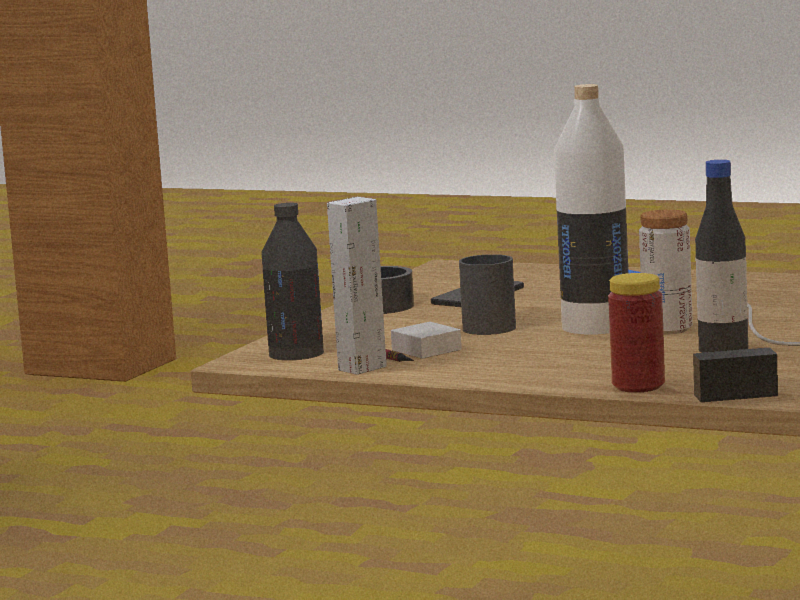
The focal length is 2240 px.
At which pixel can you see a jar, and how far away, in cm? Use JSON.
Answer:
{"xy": [636, 332], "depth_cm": 252.2}

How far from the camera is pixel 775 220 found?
720.5cm

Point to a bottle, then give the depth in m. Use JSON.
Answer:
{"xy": [589, 214], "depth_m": 2.803}

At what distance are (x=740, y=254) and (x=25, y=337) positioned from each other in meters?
3.335

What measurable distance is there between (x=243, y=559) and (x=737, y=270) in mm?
1752

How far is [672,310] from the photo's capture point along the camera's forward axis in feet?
9.181

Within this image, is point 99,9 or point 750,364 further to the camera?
point 99,9

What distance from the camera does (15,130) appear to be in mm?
5585

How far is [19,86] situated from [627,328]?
3.304 meters

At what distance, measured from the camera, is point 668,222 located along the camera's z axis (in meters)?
2.777

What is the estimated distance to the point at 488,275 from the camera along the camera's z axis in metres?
2.851

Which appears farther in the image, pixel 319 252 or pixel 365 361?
pixel 319 252

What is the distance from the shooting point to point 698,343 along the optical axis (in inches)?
107.10

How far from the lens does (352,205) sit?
2664mm

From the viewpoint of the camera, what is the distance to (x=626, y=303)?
2.518 m

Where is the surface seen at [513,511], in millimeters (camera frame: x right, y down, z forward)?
(222, 414, 4381)

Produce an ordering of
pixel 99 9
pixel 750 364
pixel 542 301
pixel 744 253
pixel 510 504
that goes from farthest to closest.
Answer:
1. pixel 99 9
2. pixel 510 504
3. pixel 542 301
4. pixel 744 253
5. pixel 750 364

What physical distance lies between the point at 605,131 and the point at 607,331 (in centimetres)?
25.3

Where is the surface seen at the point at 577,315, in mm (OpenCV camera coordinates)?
(225, 20, 2838)
